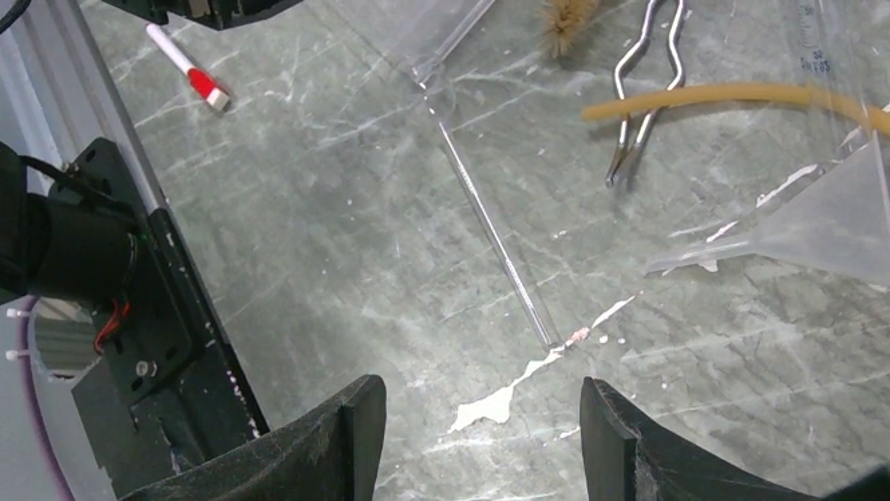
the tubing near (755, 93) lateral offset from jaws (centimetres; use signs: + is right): +12.1
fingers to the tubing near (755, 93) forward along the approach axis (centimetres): 17.1
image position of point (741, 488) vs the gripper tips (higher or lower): lower
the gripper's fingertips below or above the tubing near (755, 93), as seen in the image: below
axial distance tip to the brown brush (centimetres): 22.4
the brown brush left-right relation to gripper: right
